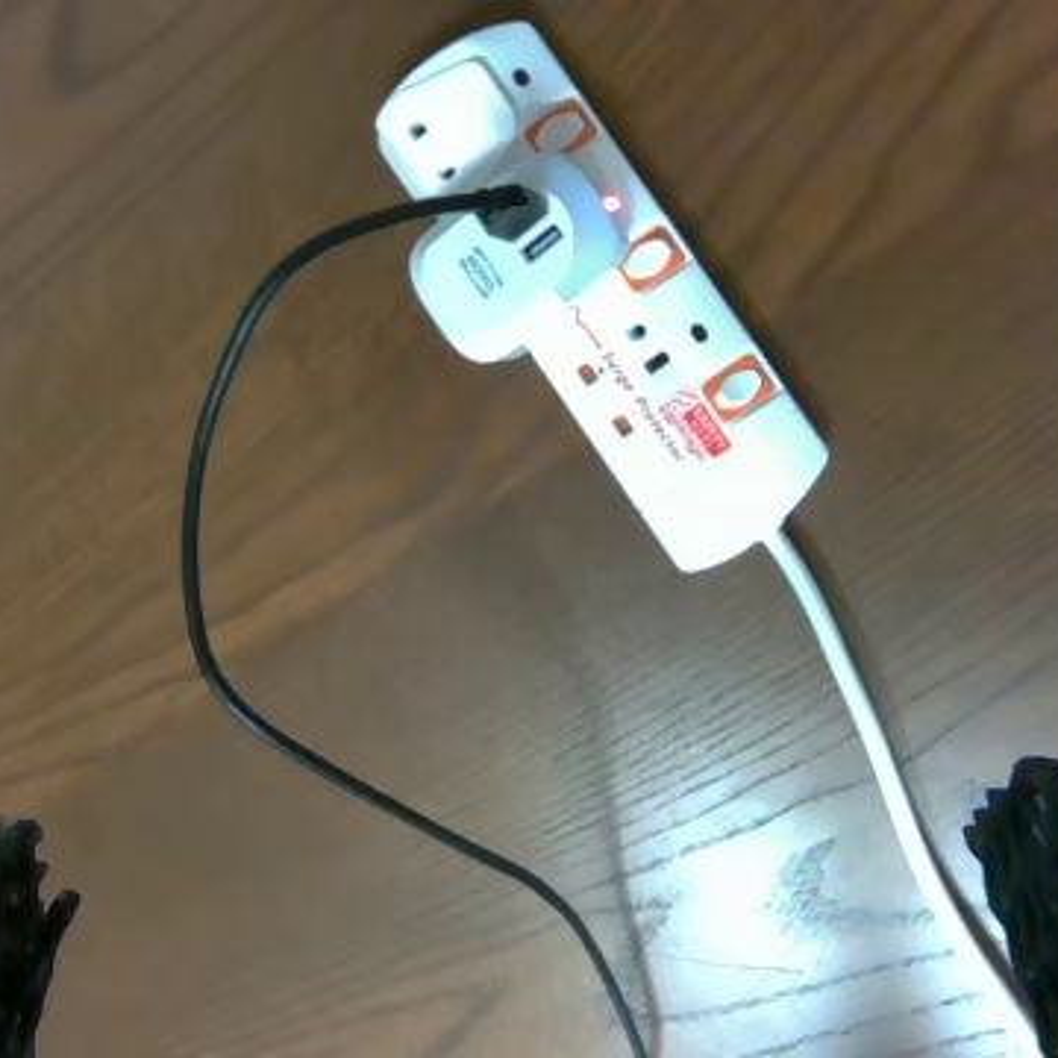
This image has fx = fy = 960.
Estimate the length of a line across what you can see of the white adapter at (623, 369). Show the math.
Actual span ≈ 20.4 cm
Edge pixels: (412, 74), (749, 545)
Span in pixels = √((749 - 412)² + (545 - 74)²) = 579 px
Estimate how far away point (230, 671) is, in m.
0.439
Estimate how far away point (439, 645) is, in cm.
40.4
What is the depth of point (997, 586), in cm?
33.5
